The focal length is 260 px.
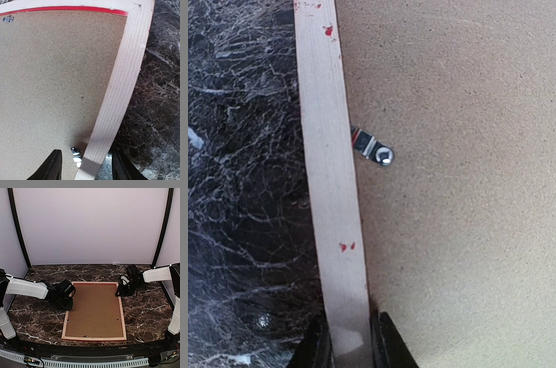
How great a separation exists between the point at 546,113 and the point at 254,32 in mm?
145

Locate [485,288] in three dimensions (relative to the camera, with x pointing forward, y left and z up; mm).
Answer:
(107, -53, -47)

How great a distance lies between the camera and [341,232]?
0.091 meters

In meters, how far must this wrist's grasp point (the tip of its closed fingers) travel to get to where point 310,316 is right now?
0.021

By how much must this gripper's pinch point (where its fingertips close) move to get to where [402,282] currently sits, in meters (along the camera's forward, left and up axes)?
(0.010, -0.020, 0.014)

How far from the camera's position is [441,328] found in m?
0.105

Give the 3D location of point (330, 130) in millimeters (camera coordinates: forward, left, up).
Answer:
(92, 15, 19)

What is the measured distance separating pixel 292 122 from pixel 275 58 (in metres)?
0.030

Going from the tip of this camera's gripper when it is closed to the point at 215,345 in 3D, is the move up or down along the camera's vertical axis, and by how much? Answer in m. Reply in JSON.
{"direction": "down", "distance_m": 0.024}

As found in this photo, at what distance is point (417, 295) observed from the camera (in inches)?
4.06

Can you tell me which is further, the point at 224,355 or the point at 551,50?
the point at 551,50

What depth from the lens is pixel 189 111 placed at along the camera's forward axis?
9.1 centimetres

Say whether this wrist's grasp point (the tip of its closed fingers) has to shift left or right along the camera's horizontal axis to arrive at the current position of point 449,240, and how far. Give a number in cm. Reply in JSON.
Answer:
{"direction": "right", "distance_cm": 3.9}

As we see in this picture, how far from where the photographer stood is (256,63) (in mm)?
96

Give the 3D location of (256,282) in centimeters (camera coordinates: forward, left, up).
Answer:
(9.7, 4.7, -4.1)

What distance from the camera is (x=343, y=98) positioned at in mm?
93

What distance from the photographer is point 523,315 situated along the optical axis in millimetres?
111

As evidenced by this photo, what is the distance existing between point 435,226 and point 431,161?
0.026 m

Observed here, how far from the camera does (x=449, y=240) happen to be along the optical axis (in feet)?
0.342

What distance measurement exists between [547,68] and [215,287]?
0.197 meters

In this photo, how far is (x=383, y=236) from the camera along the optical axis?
0.102 m

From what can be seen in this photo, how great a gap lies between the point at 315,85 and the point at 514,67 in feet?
0.316

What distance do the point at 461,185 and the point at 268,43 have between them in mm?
102

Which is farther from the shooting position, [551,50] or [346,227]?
[551,50]
